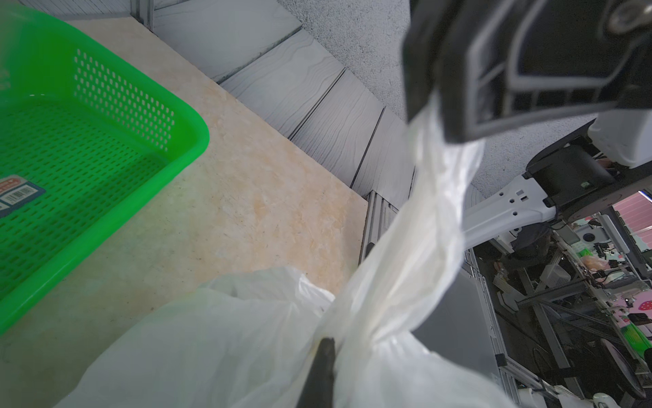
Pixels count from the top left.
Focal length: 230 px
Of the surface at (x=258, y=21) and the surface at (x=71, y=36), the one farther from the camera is the surface at (x=258, y=21).
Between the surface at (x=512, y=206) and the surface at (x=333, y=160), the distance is four hundred ninety-two millimetres.
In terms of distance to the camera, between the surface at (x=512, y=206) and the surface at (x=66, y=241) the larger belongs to the surface at (x=512, y=206).
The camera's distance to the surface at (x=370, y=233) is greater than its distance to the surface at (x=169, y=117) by two hundred sixty-three millimetres.
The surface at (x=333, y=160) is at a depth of seven hundred twenty-six millimetres.
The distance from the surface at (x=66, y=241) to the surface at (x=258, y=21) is five hundred forty-nine millimetres.
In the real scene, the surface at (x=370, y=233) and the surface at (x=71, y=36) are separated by five hundred eighty-seven millimetres, point to point.
